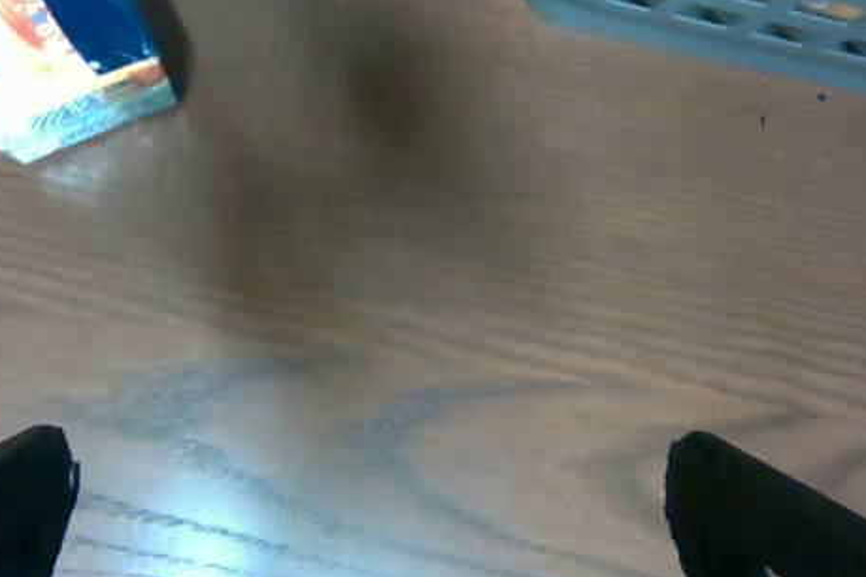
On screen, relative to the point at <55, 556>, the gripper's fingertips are higher.
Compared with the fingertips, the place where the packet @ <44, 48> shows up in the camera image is higher.
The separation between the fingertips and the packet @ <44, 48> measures 20.2 centimetres.
